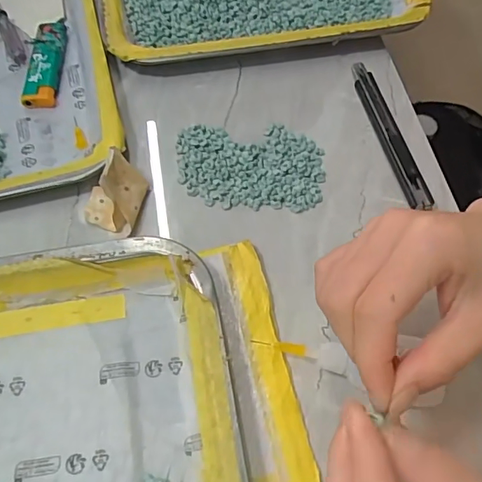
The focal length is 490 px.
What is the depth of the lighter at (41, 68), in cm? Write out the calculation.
Opposite edges: (54, 22), (37, 108)
Real span across the line of sight ~ 6.7 cm
Apparent span = sqrt((54 - 37)**2 + (108 - 22)**2) = 88 px
Distance from the camera = focal length * real span / apparent span = 490 * 6.7 / 88 = 37.3 cm
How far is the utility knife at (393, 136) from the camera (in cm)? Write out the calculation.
Opposite edges: (353, 64), (425, 210)
Real span across the line of sight ~ 11.9 cm
Apparent span = sqrt((425 - 353)**2 + (210 - 64)**2) = 163 px
Distance from the camera = focal length * real span / apparent span = 490 * 11.9 / 163 = 35.8 cm
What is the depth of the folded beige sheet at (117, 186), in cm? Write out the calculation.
Opposite edges: (119, 151), (91, 224)
Real span across the line of sight ~ 5.1 cm
Apparent span = sqrt((119 - 91)**2 + (224 - 151)**2) = 78 px
Distance from the camera = focal length * real span / apparent span = 490 * 5.1 / 78 = 32.0 cm
